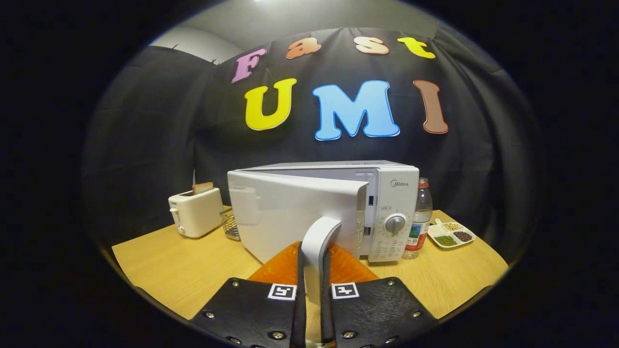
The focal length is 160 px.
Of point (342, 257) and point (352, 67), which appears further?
point (352, 67)

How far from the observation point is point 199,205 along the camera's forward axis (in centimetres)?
43.2

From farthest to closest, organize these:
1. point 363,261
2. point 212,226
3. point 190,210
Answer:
point 212,226 > point 190,210 > point 363,261

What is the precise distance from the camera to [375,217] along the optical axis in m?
0.264

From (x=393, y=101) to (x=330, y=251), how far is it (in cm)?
66.5

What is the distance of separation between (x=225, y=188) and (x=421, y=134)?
1.021m

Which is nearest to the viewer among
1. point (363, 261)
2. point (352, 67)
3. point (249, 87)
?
point (363, 261)

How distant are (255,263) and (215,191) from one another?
1.191 ft

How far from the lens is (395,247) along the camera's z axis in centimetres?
25.8

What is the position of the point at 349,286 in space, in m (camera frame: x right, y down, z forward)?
(0.020, 0.067, 0.061)

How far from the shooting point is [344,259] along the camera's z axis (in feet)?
0.319

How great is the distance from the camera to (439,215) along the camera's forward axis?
46.2cm

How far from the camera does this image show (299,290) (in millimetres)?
63

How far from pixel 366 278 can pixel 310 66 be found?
0.892m

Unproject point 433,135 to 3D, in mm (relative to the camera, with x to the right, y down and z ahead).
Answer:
(512, -192, 493)

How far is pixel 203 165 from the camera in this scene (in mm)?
845

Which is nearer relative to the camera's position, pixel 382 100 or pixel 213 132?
pixel 382 100

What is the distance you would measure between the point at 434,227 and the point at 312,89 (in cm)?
79.5

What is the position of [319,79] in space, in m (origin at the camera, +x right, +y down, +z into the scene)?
(0.044, -0.503, 0.612)

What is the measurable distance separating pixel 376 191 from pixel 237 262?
1.218 ft

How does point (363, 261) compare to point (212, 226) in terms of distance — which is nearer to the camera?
point (363, 261)

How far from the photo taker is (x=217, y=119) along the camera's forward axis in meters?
0.795

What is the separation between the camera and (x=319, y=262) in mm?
101
